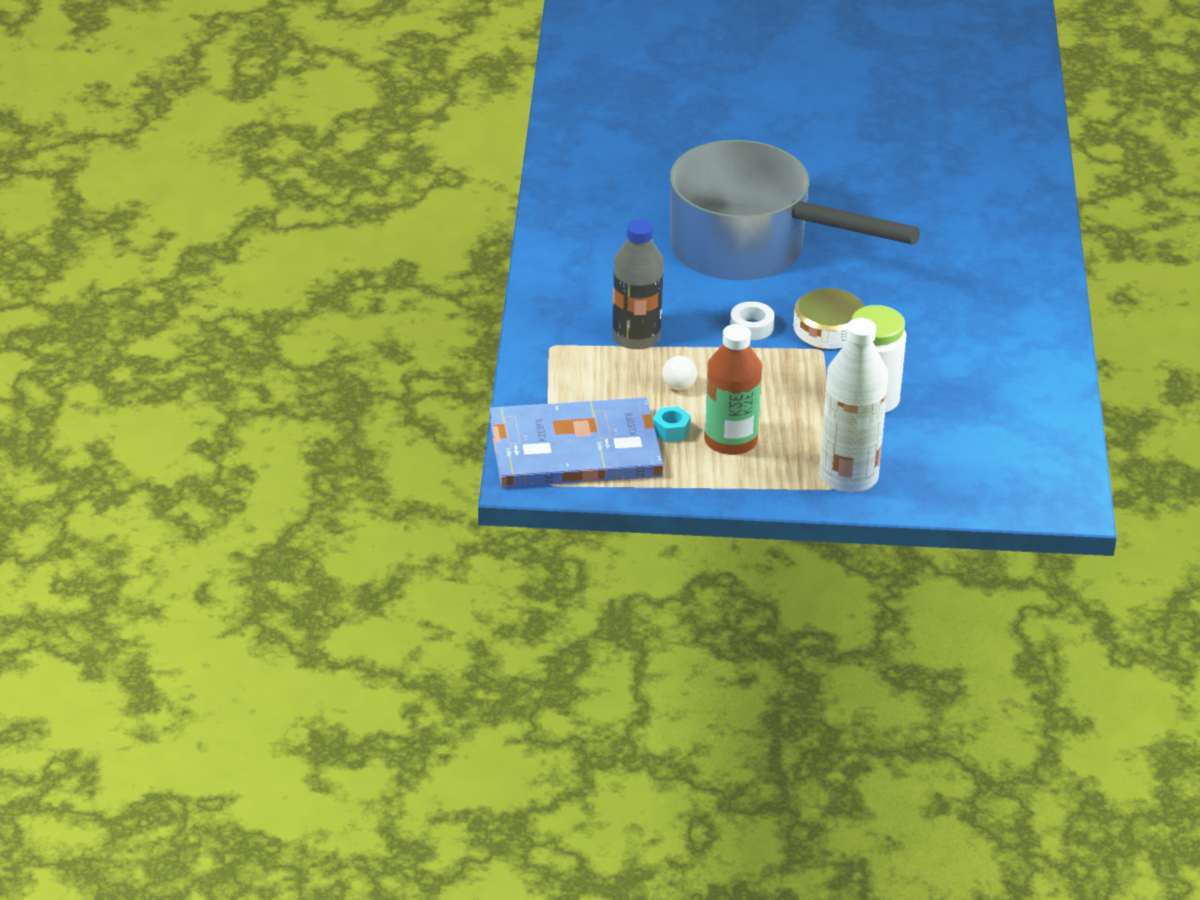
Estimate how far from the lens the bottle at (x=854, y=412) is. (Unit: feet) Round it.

11 feet

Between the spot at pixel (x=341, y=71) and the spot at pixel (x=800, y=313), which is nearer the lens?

the spot at pixel (x=800, y=313)

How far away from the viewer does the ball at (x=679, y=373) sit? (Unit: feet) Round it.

12 feet

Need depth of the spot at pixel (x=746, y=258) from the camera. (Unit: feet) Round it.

13 feet

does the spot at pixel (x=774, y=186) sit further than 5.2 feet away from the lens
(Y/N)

Y

